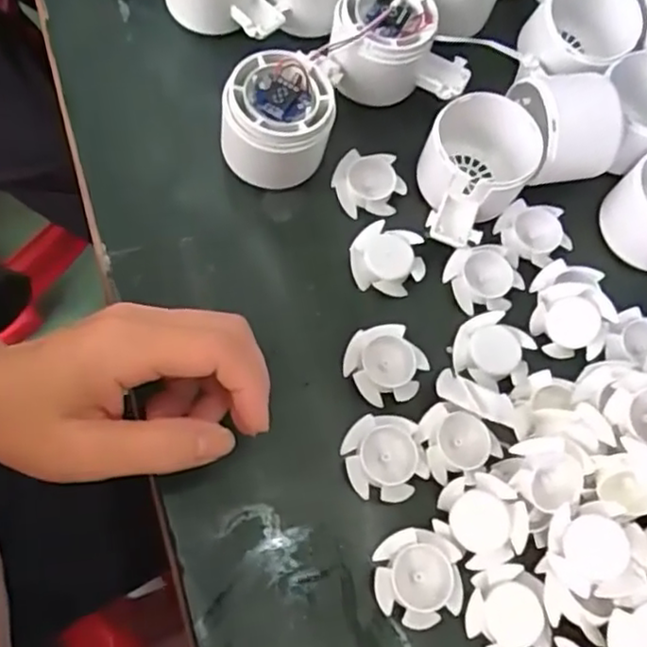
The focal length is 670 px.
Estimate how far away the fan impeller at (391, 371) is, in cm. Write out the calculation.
Opposite edges: (342, 366), (429, 366)
Actual size ≈ 4.5 cm
Apparent size = 429 - 342 = 87 px
Distance = focal length * actual size / apparent size = 670 * 4.5 / 87 = 34.7 cm
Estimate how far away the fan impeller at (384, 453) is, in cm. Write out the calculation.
Opposite edges: (340, 454), (425, 454)
Actual size ≈ 4.1 cm
Apparent size = 425 - 340 = 85 px
Distance = focal length * actual size / apparent size = 670 * 4.1 / 85 = 32.3 cm
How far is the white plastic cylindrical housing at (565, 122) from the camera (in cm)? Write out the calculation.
Opposite edges: (507, 95), (618, 95)
Actual size ≈ 6.2 cm
Apparent size = 618 - 507 = 111 px
Distance = focal length * actual size / apparent size = 670 * 6.2 / 111 = 37.4 cm
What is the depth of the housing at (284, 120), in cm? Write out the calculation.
Opposite edges: (277, 49), (277, 190)
Actual size ≈ 7.7 cm
Apparent size = 190 - 49 = 141 px
Distance = focal length * actual size / apparent size = 670 * 7.7 / 141 = 36.6 cm
